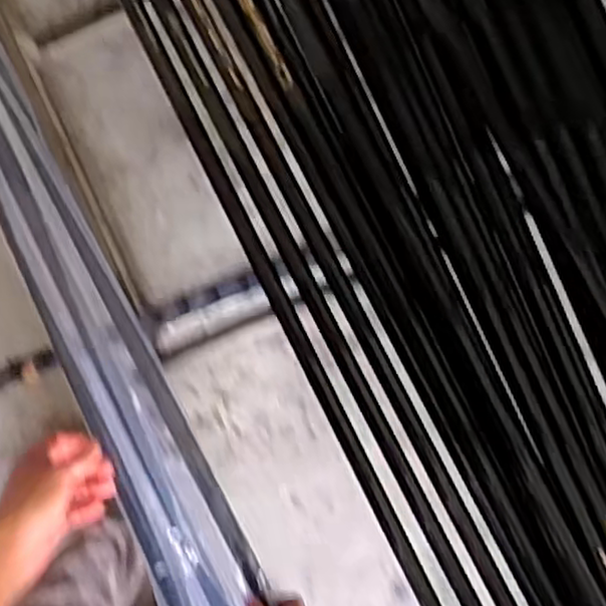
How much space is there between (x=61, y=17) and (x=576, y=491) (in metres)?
1.04

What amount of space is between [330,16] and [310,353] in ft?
1.07

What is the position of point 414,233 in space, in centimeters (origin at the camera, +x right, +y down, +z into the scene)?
(9.6, -6.7, 68.5)

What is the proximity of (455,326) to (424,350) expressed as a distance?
35 mm

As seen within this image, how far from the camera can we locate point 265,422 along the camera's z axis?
3.959 feet

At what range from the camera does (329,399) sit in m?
0.69

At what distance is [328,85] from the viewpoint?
2.199 feet

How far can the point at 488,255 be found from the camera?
70.1 centimetres

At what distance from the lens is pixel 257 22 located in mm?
644

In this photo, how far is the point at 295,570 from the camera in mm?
1230

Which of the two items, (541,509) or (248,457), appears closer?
(541,509)

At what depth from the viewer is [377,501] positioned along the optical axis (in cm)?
70.4

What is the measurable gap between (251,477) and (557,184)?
0.73 m

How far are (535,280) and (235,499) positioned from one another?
0.70 meters

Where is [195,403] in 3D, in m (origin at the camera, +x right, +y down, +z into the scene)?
(-0.190, 0.169, 1.182)

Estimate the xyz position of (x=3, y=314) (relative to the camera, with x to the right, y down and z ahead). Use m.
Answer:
(-0.502, 0.022, 1.089)

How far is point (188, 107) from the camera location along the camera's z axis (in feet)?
2.17

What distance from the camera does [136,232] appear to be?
116.6 centimetres

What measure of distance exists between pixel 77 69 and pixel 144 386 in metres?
0.71
